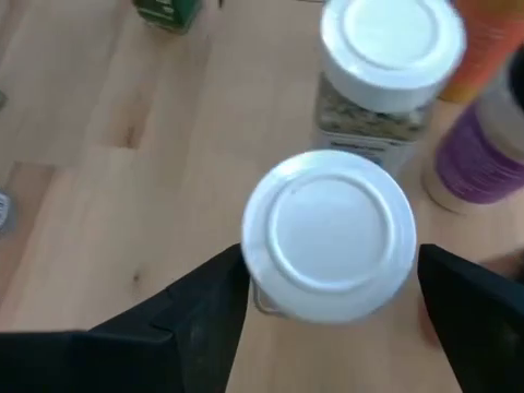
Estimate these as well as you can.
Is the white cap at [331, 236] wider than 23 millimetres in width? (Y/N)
Y

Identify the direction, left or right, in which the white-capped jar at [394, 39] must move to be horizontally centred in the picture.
left

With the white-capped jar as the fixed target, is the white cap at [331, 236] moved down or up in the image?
up

